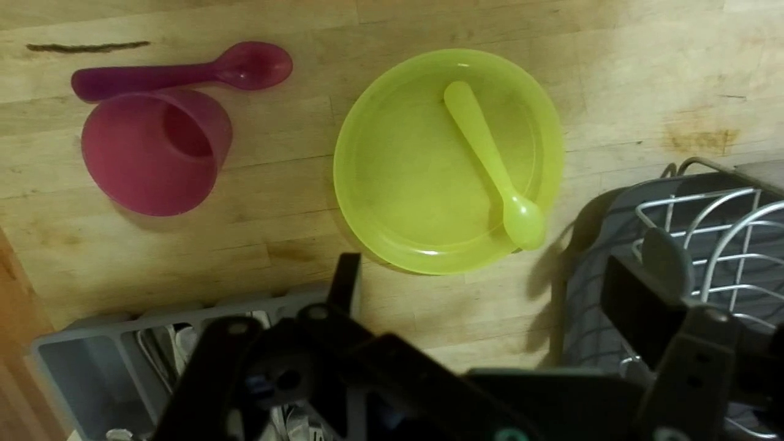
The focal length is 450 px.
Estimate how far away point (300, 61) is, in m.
0.332
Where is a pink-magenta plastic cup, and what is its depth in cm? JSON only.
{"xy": [156, 133], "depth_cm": 33.6}
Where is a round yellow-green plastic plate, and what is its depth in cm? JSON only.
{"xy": [418, 193], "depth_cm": 38.2}
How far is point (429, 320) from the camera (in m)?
0.439
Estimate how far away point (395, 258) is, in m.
0.385
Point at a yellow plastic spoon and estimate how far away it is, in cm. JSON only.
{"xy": [523, 218], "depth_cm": 37.3}
